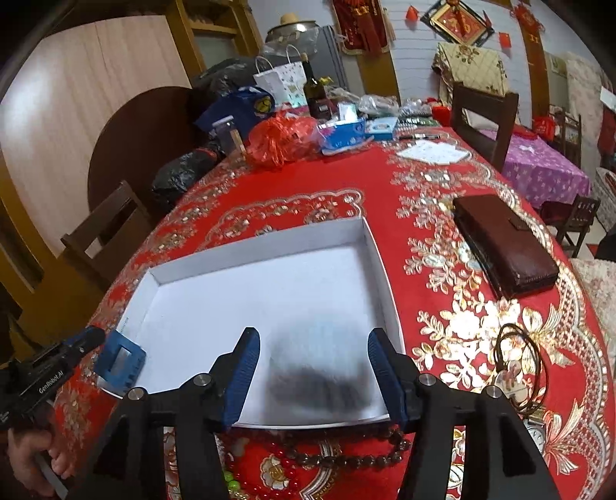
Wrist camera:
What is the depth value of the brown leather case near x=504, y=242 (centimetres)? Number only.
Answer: 19.4
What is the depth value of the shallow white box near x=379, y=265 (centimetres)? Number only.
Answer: 20.7
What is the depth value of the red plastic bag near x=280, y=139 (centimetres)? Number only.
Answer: 54.8
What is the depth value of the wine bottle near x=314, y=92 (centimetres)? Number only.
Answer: 66.3
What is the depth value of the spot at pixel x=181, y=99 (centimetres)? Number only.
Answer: 98.9
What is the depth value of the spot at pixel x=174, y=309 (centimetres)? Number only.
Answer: 28.6
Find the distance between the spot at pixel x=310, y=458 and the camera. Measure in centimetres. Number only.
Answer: 13.3
